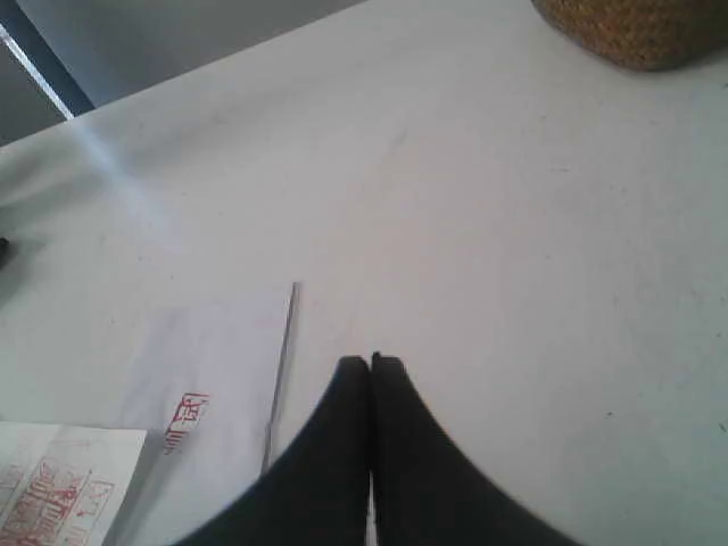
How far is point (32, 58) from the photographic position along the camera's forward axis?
1.013m

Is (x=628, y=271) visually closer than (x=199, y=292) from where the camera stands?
Yes

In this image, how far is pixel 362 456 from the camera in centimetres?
8.5

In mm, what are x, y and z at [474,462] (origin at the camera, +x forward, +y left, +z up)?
(223, -45, -85)

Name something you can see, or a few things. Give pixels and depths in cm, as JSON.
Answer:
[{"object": "table", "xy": [489, 228], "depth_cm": 32.2}, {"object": "basket", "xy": [637, 27], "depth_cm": 35.3}]

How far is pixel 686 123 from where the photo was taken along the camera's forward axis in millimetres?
334

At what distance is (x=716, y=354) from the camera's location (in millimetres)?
227

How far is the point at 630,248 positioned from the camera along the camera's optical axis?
0.918 ft

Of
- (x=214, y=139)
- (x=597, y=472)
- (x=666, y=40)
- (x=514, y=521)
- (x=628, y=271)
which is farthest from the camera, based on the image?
(x=214, y=139)

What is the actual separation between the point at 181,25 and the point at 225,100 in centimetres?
51.8

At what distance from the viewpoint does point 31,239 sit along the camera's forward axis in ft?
1.612

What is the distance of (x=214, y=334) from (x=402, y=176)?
0.535 feet

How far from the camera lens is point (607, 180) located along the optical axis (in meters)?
0.320

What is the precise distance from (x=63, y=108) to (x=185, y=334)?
91.8cm

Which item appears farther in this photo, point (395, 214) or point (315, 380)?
point (395, 214)

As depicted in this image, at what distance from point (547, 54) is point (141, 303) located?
35.4cm

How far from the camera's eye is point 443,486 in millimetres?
71

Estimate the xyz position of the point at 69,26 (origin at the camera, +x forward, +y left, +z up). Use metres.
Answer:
(1.008, 0.520, 0.394)
